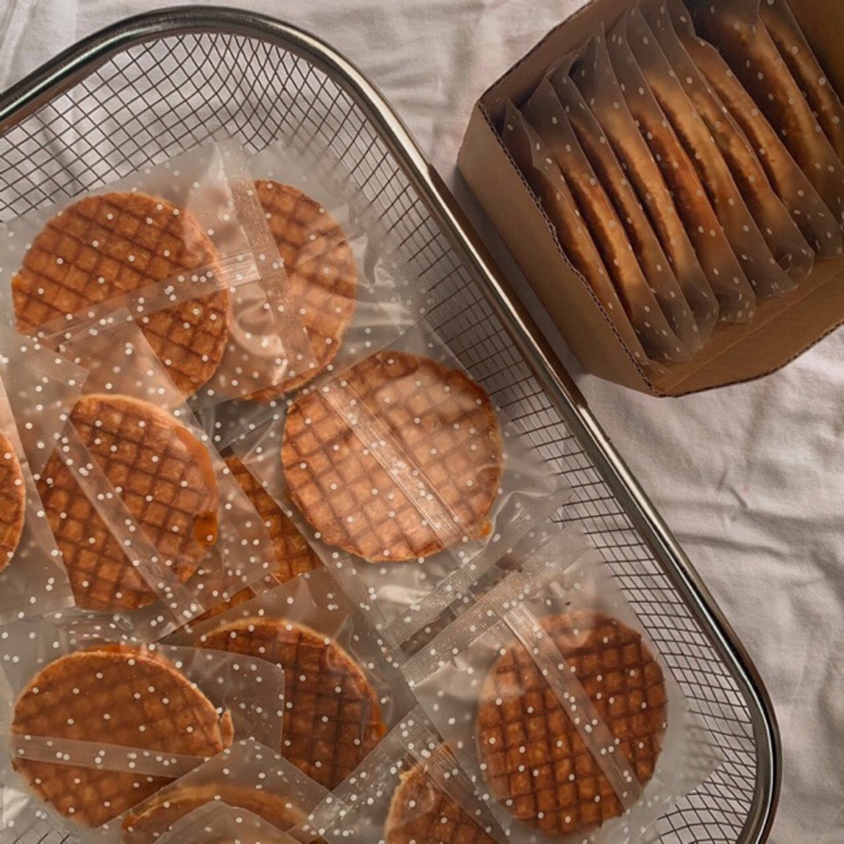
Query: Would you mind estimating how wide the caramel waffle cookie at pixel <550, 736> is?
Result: 7.8 cm
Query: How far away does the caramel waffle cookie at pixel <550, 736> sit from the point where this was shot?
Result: 49.5 cm
